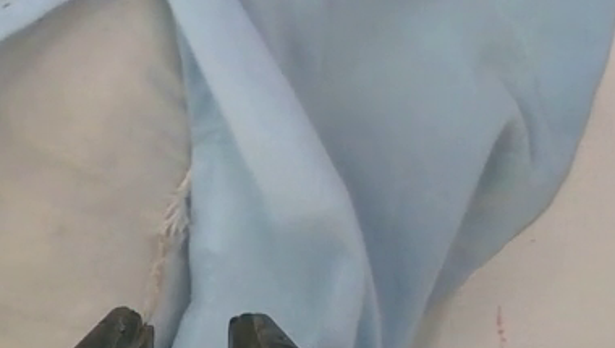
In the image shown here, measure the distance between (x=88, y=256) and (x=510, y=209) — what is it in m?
0.173

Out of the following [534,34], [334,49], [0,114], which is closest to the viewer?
[0,114]

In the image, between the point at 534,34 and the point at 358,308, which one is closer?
the point at 358,308

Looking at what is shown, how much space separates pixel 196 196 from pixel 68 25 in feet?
0.201

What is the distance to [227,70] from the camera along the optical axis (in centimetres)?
20.1

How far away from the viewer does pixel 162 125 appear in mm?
208

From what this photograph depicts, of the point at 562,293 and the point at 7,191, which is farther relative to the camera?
the point at 562,293

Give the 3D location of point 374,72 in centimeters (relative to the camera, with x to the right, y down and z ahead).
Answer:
(2.2, -3.6, 25.9)

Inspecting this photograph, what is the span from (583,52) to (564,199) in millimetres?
60

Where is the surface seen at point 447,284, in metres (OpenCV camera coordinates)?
(0.056, 0.045, 0.293)

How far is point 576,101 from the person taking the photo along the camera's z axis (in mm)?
301

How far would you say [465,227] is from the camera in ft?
0.954

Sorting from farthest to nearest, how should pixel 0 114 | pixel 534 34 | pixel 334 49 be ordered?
pixel 534 34 → pixel 334 49 → pixel 0 114

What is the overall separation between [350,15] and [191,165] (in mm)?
81

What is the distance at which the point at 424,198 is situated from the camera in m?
0.256

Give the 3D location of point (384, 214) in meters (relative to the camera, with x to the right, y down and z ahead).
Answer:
(0.026, 0.015, 0.253)

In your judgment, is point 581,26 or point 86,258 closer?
point 86,258

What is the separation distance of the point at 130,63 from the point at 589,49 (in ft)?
0.636

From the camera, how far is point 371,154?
10.00 inches

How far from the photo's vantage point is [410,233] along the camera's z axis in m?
0.255

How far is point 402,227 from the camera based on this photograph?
25.4 cm

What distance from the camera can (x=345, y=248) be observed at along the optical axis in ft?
0.646

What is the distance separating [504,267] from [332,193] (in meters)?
0.123
